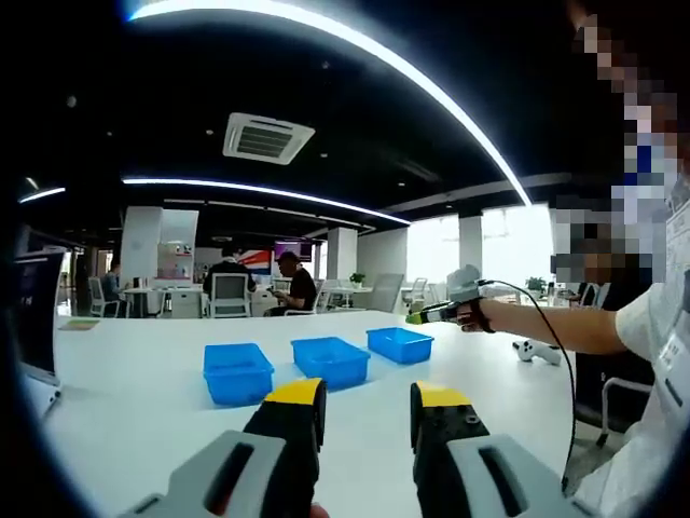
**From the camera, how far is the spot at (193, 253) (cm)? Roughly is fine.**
299 cm.

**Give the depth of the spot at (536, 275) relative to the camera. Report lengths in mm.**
3219 mm.

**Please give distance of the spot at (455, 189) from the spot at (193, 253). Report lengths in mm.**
4674 mm.

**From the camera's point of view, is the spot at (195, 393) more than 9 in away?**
Yes.

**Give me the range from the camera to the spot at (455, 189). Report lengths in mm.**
3675 mm.

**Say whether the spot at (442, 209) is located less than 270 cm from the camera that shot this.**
No.

